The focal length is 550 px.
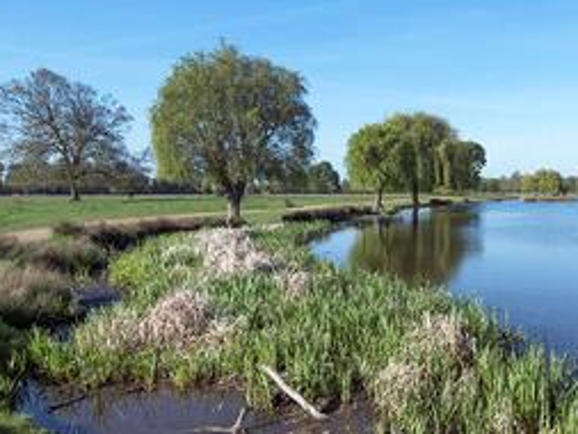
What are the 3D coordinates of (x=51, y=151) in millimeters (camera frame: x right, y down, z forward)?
(-7297, -1941, 20915)

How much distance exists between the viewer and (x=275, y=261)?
584 inches

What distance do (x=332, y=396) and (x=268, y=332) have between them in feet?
6.01

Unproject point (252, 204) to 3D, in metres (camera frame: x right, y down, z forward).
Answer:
(-2.03, -0.68, 40.58)

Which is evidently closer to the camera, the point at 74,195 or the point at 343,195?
the point at 74,195

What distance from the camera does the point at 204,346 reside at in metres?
8.83

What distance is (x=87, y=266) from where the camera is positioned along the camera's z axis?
18.7 meters

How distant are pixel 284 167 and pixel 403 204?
92.5ft

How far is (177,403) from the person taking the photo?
768 cm

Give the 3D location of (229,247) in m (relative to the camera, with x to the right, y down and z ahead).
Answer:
(-1.39, 0.91, 15.70)

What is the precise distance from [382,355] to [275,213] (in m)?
28.4

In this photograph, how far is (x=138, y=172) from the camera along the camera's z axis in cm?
2470

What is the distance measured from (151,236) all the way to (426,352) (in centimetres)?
1949

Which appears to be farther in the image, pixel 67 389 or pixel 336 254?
pixel 336 254

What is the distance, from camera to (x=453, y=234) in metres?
31.0

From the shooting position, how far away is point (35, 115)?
20.0m

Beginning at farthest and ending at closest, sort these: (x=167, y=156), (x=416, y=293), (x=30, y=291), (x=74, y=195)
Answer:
(x=167, y=156) > (x=74, y=195) > (x=30, y=291) > (x=416, y=293)

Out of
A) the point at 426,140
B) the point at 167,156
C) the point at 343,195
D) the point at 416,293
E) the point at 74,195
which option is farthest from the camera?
the point at 343,195

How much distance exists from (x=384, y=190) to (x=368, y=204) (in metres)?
3.19

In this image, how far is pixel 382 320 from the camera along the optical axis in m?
8.32

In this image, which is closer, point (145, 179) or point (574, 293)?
point (574, 293)

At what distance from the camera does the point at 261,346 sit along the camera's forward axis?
26.7ft

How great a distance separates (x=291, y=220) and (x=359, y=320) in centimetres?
2494
